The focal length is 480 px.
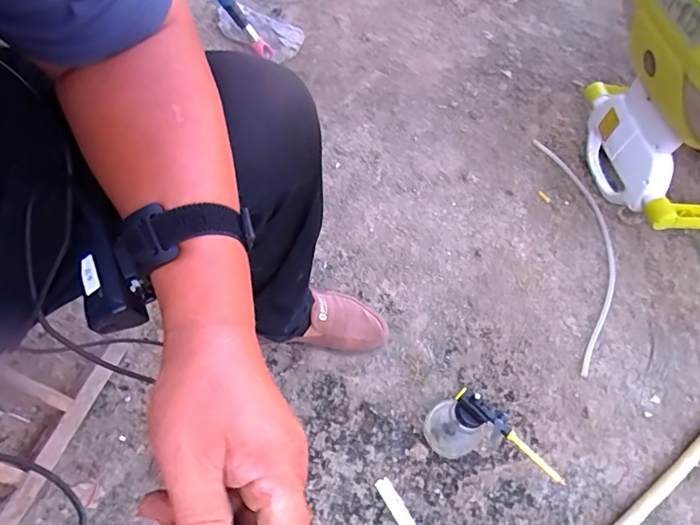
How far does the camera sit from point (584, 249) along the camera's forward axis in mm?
932

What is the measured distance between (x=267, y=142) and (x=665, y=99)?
0.695 metres

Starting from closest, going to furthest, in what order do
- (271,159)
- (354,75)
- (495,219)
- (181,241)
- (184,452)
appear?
1. (184,452)
2. (181,241)
3. (271,159)
4. (495,219)
5. (354,75)

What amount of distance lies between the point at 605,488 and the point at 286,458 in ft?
2.158

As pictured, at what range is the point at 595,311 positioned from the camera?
85.6 cm

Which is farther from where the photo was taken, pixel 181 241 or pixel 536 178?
pixel 536 178

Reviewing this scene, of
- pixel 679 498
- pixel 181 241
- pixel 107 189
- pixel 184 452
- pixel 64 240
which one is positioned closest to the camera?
pixel 184 452

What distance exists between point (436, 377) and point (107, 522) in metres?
0.509

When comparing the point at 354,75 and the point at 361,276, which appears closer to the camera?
the point at 361,276

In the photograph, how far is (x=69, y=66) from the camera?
300 millimetres

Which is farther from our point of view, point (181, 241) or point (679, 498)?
point (679, 498)

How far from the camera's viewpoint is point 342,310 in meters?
0.786

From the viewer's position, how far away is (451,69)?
4.235 feet

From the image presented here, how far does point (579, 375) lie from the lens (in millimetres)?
790

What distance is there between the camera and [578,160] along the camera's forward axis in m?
1.056

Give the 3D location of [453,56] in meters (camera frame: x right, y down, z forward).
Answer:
(0.286, -0.569, 1.323)

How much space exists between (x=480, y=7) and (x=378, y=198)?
2.960 feet

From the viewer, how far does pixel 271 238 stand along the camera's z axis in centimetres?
50.4

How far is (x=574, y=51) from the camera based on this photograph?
1.309m

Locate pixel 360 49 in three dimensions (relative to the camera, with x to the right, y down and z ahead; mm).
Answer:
(29, -586, 1318)

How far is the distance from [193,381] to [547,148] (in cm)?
104.3

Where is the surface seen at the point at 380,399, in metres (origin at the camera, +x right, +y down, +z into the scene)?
(0.049, 0.218, 0.758)

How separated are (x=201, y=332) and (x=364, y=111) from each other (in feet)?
3.296
